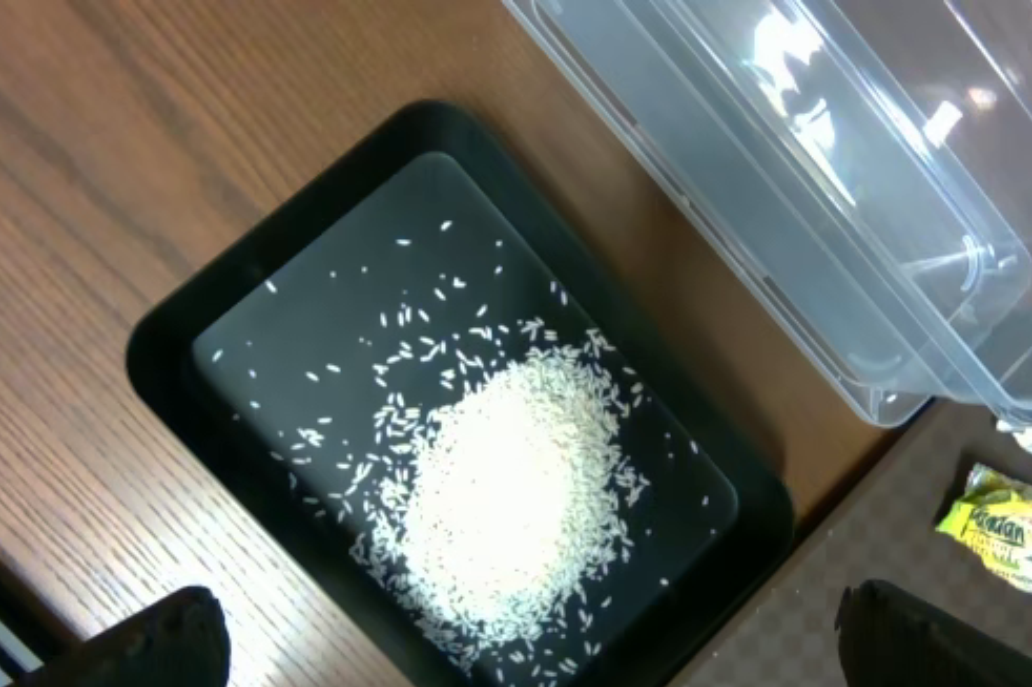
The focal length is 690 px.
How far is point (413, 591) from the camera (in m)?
0.332
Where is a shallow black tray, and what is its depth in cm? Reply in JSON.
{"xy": [717, 545], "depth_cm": 35.6}
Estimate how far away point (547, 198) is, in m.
0.350
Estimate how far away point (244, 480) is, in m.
0.319
